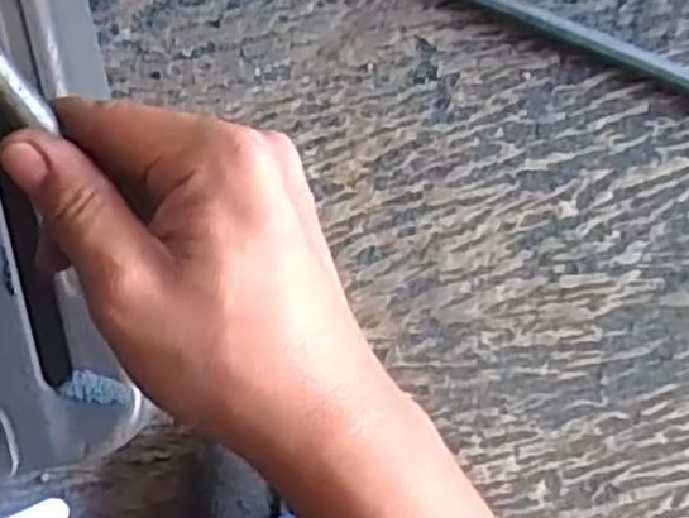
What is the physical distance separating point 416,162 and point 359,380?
0.724 ft

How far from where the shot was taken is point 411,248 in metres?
0.466

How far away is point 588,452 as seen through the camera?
48.2 cm

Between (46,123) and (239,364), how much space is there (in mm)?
88

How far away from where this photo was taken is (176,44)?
446 millimetres

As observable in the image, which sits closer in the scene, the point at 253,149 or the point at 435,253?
the point at 253,149

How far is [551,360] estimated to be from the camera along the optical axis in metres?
0.477

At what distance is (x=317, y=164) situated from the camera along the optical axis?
0.459m

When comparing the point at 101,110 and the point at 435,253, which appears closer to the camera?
the point at 101,110

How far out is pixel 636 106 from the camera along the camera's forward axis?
0.474 m

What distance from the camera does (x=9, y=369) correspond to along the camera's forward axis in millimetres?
383

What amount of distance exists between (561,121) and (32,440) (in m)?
0.286

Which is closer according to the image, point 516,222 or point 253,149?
point 253,149

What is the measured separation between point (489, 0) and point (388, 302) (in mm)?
152

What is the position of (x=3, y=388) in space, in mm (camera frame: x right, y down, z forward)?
(-140, 53, 381)

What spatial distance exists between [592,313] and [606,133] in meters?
0.088

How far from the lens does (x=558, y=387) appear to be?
1.571 ft

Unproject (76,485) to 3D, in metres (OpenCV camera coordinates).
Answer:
(-0.130, 0.110, 0.456)

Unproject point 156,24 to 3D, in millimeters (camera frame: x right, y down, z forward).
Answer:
(-91, -113, 446)

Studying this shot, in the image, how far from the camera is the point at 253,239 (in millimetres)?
246

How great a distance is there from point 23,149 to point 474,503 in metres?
0.157
